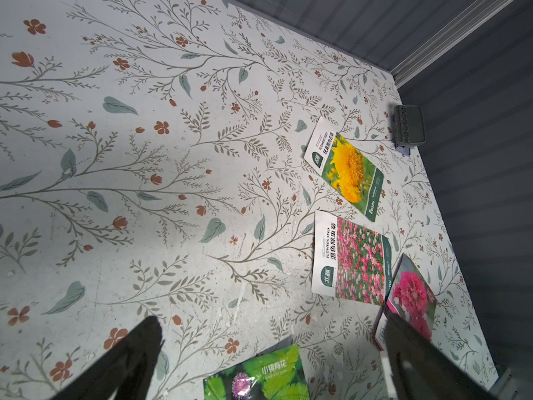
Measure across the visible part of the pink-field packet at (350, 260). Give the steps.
Physical span ≈ 11.4 cm
Edge pixels: (343, 298), (357, 225)
Span in the image = √((357 - 343)² + (298 - 225)²) = 74 px
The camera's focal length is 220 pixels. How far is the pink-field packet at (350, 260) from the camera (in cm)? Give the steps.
Distance = focal length · physical span / span in the image = 220 · 11.4 / 74 = 33.9 cm
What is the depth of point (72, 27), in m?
0.240
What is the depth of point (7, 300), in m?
0.165
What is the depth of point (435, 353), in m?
0.069
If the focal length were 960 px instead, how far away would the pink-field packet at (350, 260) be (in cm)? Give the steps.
Distance = focal length · physical span / span in the image = 960 · 11.4 / 74 = 147.9 cm
